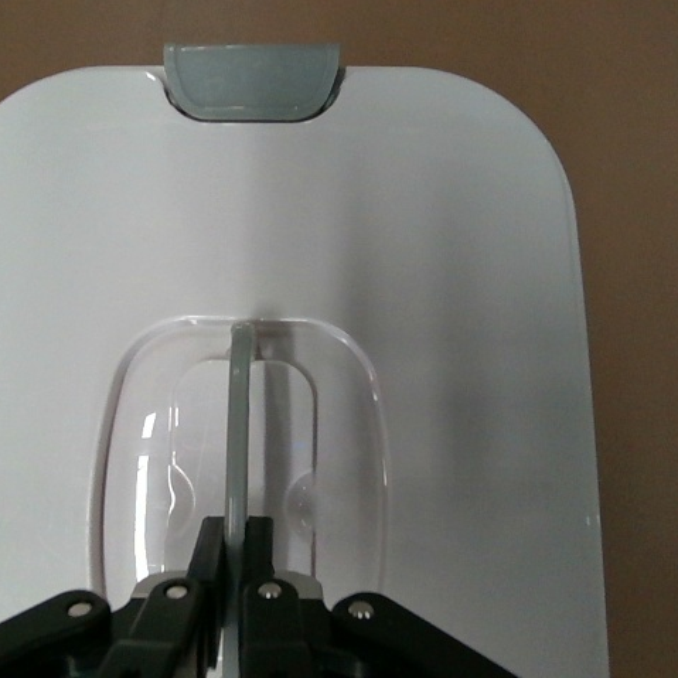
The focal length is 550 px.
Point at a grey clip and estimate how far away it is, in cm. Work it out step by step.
Pixel: (217, 82)
Opposite edges: (167, 82), (336, 82)
Span in pixels = 336 - 167 = 169 px
Physical span ~ 6.3 cm
Distance = focal length * physical span / span in pixels = 550 * 6.3 / 169 = 20.5 cm
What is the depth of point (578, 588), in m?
0.177
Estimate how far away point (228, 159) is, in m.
0.208
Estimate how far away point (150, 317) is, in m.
0.200
